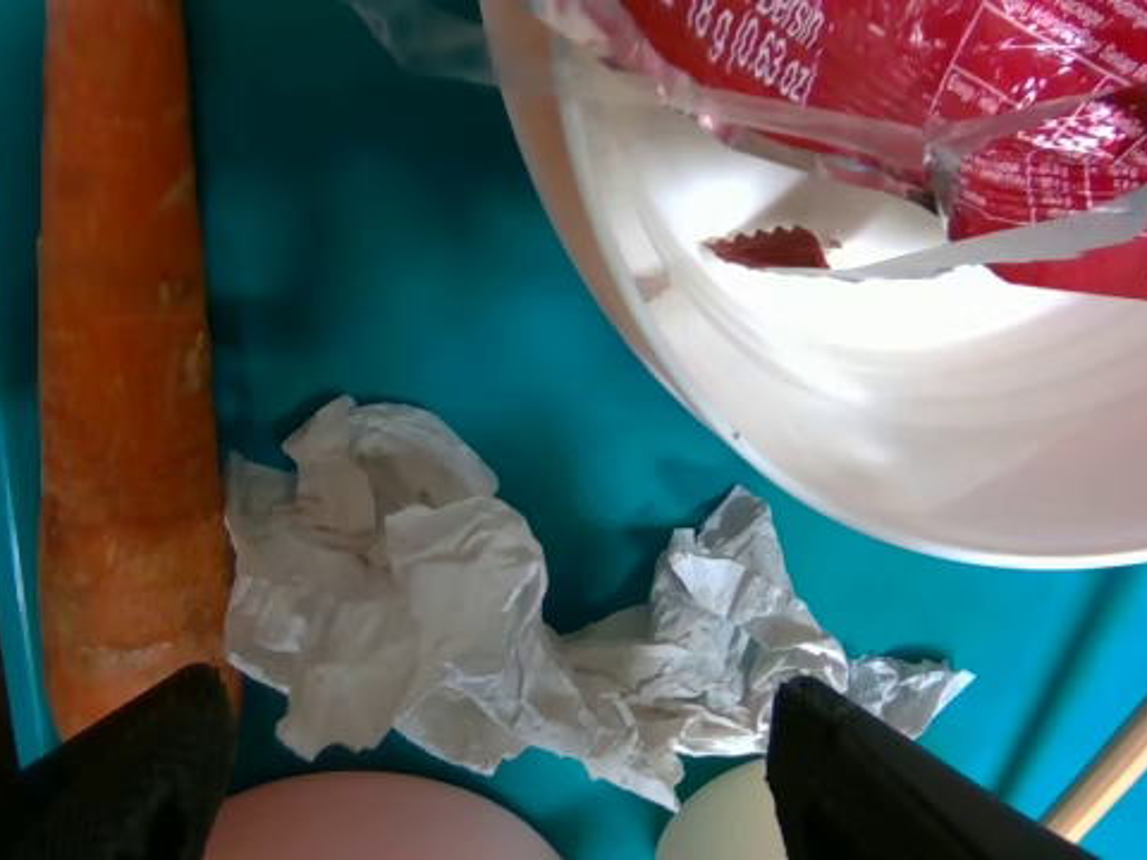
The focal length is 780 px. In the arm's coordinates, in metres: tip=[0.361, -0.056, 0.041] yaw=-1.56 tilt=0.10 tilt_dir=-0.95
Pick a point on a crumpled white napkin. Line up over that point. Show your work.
Crumpled white napkin: at (455, 624)
Where the gripper would land: (483, 582)
Offset right in the image ≈ -0.004 m
Offset up in the image ≈ -0.005 m
Image right, in the arm's axes = (cos(yaw), sin(yaw)) = (cos(-1.56), sin(-1.56)) = (0.011, -1.000)
Image up, in the arm's axes = (-sin(yaw), cos(yaw)) = (1.000, 0.011)
Move = offset right * image right + offset up * image up = -0.004 * (0.011, -1.000) + (-0.005) * (1.000, 0.011) = (-0.005, 0.004) m
New position = tip + move = (0.361, -0.056) + (-0.005, 0.004) = (0.356, -0.052) m
Length of the move = sqrt((-0.005)^2 + 0.004^2) = 0.006 m
Lined up before moving (within 0.02 m)? 0.006 < 0.02, so yes
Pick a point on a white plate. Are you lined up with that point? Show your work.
White plate: at (885, 381)
Where the gripper would land: (483, 582)
Offset right in the image ≈ 0.065 m
Offset up in the image ≈ 0.029 m
Image right, in the arm's axes = (cos(yaw), sin(yaw)) = (cos(-1.56), sin(-1.56)) = (0.011, -1.000)
Image up, in the arm's axes = (-sin(yaw), cos(yaw)) = (1.000, 0.011)
Move = offset right * image right + offset up * image up = 0.065 * (0.011, -1.000) + 0.029 * (1.000, 0.011) = (0.030, -0.065) m
New position = tip + move = (0.361, -0.056) + (0.030, -0.065) = (0.391, -0.121) m
Length of the move = sqrt(0.030^2 + (-0.065)^2) = 0.072 m
Lined up (within 0.02 m)? 0.072 >= 0.02, so no
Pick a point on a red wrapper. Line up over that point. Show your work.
Red wrapper: at (930, 96)
Where the gripper would land: (483, 582)
Offset right in the image ≈ 0.049 m
Offset up in the image ≈ 0.070 m
Image right, in the arm's axes = (cos(yaw), sin(yaw)) = (cos(-1.56), sin(-1.56)) = (0.011, -1.000)
Image up, in the arm's axes = (-sin(yaw), cos(yaw)) = (1.000, 0.011)
Move = offset right * image right + offset up * image up = 0.049 * (0.011, -1.000) + 0.070 * (1.000, 0.011) = (0.071, -0.048) m
New position = tip + move = (0.361, -0.056) + (0.071, -0.048) = (0.432, -0.104) m
Length of the move = sqrt(0.071^2 + (-0.048)^2) = 0.086 m
Lined up before moving (within 0.02 m)? 0.086 >= 0.02, so no
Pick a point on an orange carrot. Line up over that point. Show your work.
Orange carrot: at (120, 359)
Where the gripper would land: (483, 582)
Offset right in the image ≈ -0.047 m
Offset up in the image ≈ 0.038 m
Image right, in the arm's axes = (cos(yaw), sin(yaw)) = (cos(-1.56), sin(-1.56)) = (0.011, -1.000)
Image up, in the arm's axes = (-sin(yaw), cos(yaw)) = (1.000, 0.011)
Move = offset right * image right + offset up * image up = -0.047 * (0.011, -1.000) + 0.038 * (1.000, 0.011) = (0.037, 0.047) m
New position = tip + move = (0.361, -0.056) + (0.037, 0.047) = (0.398, -0.009) m
Length of the move = sqrt(0.037^2 + 0.047^2) = 0.060 m
Lined up before moving (within 0.02 m)? 0.060 >= 0.02, so no
